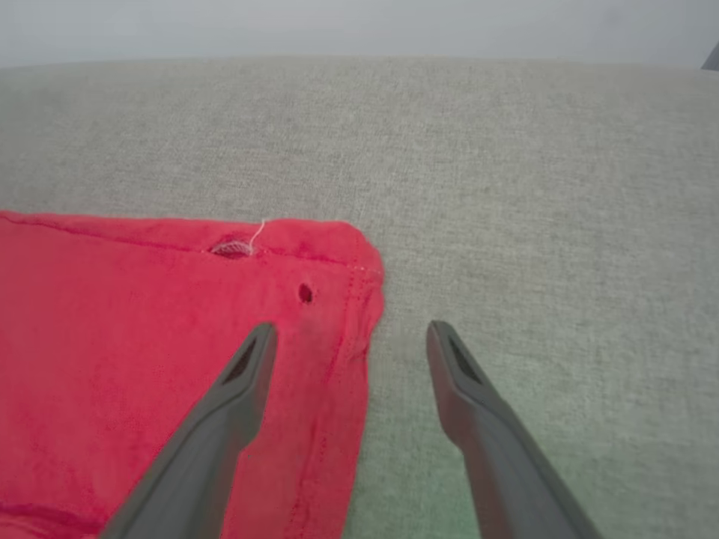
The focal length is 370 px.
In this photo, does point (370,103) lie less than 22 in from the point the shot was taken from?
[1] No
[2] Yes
[2]
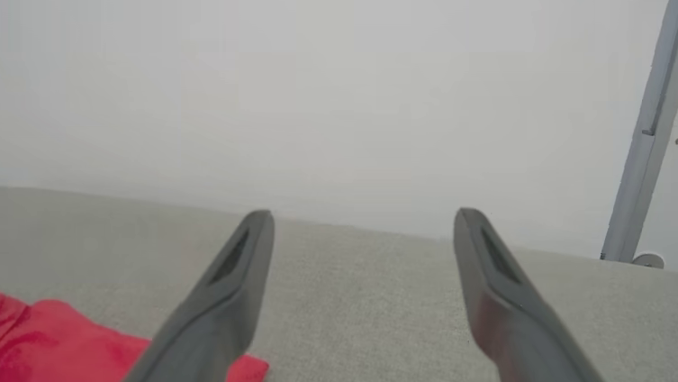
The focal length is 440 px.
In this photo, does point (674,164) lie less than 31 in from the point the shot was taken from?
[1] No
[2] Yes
[2]
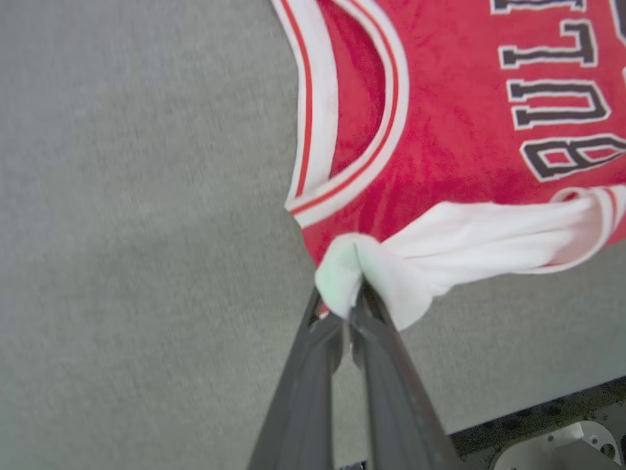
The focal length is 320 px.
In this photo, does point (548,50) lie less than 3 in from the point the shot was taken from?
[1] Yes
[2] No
[2]
